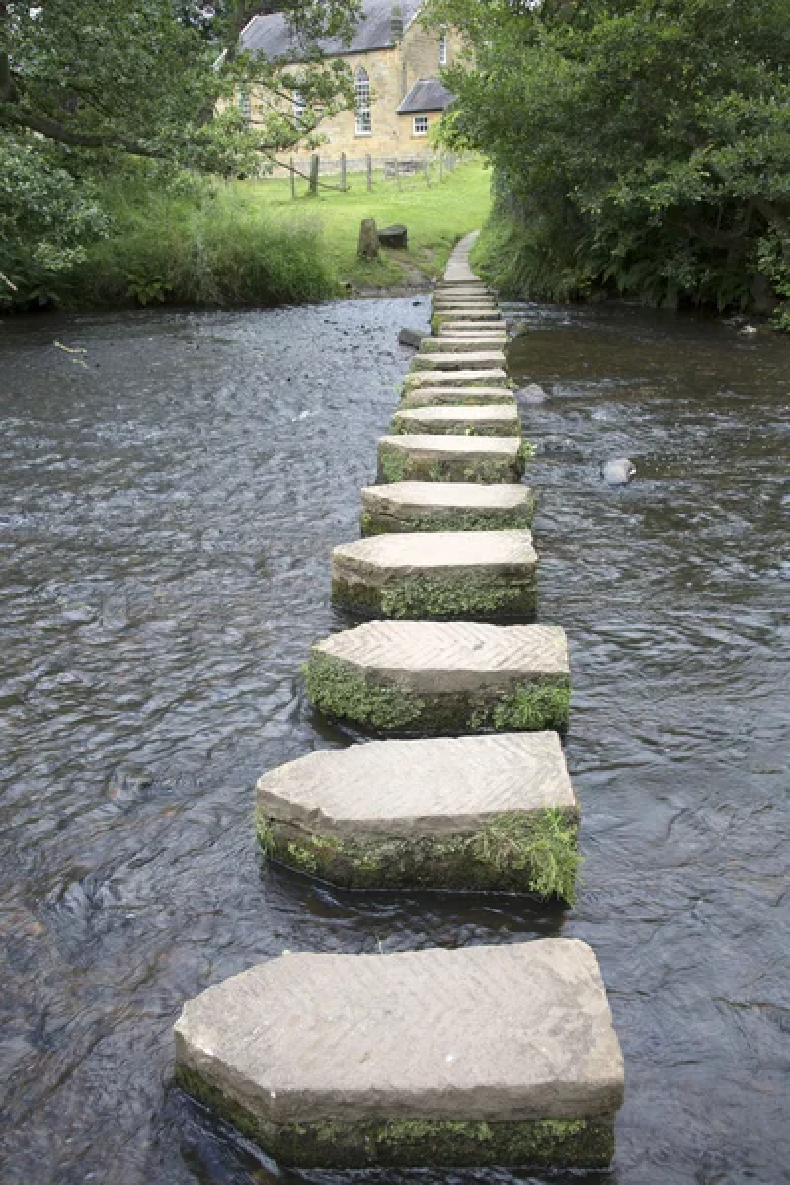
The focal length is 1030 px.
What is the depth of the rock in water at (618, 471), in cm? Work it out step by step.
Edges: (600, 471), (636, 471)
True span ≈ 27.4 cm
Span in pixels = 636 − 600 = 36 px
Depth = focal length × true span / span in pixels = 1030 × 27.4 / 36 = 783.9 cm
